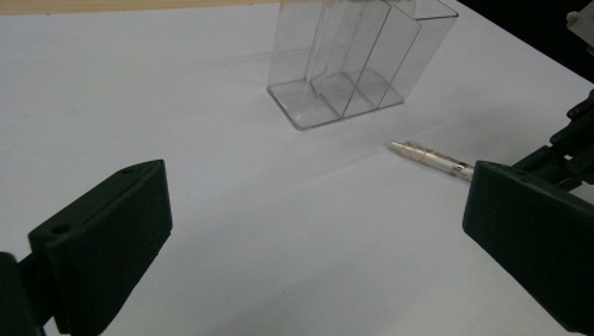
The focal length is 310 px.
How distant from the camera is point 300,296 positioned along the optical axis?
161 mm

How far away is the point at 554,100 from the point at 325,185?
13.94 inches

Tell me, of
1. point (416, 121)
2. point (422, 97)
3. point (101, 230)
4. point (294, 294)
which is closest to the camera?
point (101, 230)

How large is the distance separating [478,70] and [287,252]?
354mm

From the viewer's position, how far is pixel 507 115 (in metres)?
0.328

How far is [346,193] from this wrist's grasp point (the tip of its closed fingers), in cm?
10.4

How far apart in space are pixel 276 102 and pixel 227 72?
5.6cm

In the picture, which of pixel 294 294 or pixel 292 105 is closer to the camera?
pixel 294 294

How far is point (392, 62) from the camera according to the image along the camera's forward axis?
233 millimetres

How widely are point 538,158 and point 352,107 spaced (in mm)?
142

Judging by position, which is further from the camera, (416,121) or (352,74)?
(416,121)

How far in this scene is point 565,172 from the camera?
0.675 ft

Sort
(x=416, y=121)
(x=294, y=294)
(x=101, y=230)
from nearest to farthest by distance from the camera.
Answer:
(x=101, y=230), (x=294, y=294), (x=416, y=121)

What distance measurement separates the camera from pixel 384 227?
0.200m

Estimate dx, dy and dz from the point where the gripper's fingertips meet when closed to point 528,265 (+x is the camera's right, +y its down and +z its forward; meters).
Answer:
(0.047, 0.022, -0.038)

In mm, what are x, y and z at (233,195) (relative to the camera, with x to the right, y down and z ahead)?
(-40, 17, 192)

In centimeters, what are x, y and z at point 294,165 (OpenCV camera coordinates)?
(-0.2, -0.2, 21.8)

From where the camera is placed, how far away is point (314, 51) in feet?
0.635

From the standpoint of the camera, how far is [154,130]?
212 mm

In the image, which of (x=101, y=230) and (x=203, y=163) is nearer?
(x=101, y=230)

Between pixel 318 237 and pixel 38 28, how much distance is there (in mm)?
290

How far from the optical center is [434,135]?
27.6cm

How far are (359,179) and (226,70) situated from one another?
0.153m

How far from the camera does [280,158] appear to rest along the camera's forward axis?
21.9 cm

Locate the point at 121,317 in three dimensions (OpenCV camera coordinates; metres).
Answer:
(-0.081, 0.069, 0.139)

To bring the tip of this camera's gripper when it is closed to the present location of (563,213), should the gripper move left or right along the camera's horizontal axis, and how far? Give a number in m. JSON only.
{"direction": "right", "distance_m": 0.048}

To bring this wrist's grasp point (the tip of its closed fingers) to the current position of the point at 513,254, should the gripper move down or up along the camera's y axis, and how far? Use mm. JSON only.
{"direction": "down", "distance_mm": 20}
